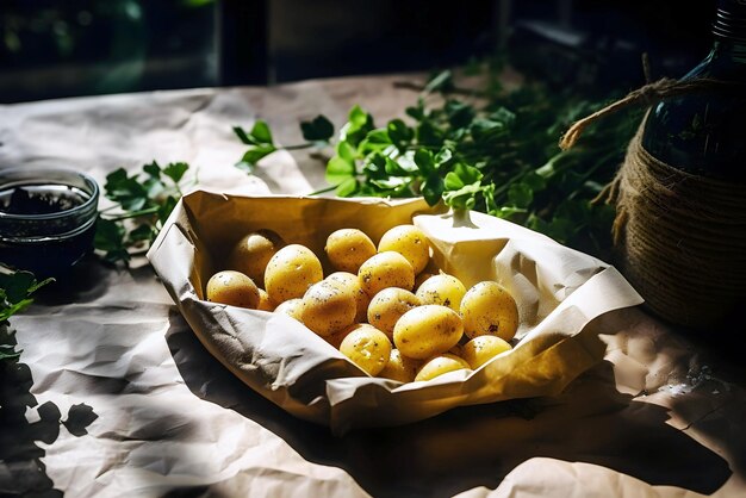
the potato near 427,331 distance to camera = 0.753 m
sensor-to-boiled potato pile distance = 0.791 m
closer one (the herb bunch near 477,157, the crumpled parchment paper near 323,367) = the crumpled parchment paper
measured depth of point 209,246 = 0.847 m
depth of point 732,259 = 0.794 m
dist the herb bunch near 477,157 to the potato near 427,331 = 0.265 m
